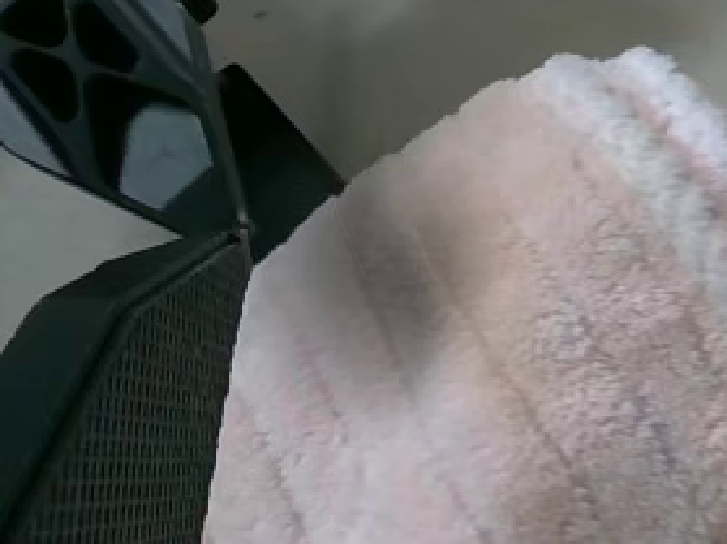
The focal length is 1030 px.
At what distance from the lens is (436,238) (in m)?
0.16

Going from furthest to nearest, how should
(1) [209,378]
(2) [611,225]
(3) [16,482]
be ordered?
(2) [611,225] > (1) [209,378] > (3) [16,482]

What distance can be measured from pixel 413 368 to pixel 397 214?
0.03 meters

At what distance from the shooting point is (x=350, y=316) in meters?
0.16

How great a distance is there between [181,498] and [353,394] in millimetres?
66

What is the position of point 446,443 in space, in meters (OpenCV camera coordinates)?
(0.012, 0.023, 0.140)

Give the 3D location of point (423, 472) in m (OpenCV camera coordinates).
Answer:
(0.008, 0.026, 0.140)

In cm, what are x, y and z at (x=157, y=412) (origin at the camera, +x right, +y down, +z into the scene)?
(-1.5, 1.1, 8.2)

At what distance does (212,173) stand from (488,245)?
0.136 feet

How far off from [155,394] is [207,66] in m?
0.07

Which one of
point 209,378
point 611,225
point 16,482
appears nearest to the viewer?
point 16,482

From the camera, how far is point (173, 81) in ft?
0.47

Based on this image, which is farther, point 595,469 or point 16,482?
point 595,469

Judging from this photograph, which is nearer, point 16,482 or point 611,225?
point 16,482

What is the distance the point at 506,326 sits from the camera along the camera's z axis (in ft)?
0.47

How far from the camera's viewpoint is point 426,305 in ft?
0.50

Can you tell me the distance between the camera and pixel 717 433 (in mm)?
128

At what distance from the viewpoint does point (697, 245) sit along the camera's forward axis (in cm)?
13.7

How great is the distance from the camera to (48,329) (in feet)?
0.25

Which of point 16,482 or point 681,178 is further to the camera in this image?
point 681,178

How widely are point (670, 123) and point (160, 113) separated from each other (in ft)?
0.25

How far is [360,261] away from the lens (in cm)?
16.3
